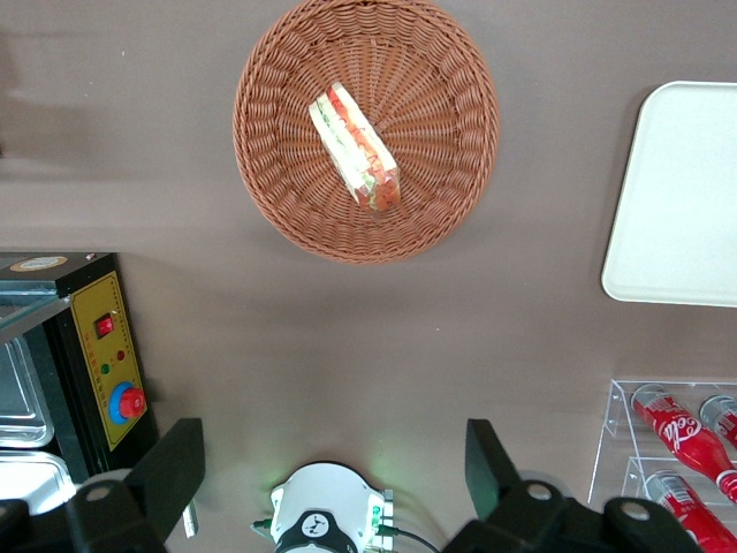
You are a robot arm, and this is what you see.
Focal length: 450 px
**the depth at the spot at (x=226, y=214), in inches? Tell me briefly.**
Along the camera's viewing axis, the spot at (x=226, y=214) is 23.2 inches out.

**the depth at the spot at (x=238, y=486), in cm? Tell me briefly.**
From the viewpoint of this photo, the spot at (x=238, y=486) is 75.7 centimetres away.

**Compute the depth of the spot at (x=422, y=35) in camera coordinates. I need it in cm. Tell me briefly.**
The distance from the camera to the spot at (x=422, y=35) is 47.2 centimetres.

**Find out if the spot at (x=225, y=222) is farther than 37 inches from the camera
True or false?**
False.

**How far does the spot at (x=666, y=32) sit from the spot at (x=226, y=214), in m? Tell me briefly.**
Measured in 3D, the distance from the spot at (x=226, y=214) to the spot at (x=666, y=32) is 0.554 metres.

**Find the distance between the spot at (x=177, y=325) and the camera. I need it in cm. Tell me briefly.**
The depth of the spot at (x=177, y=325) is 65.2 centimetres.

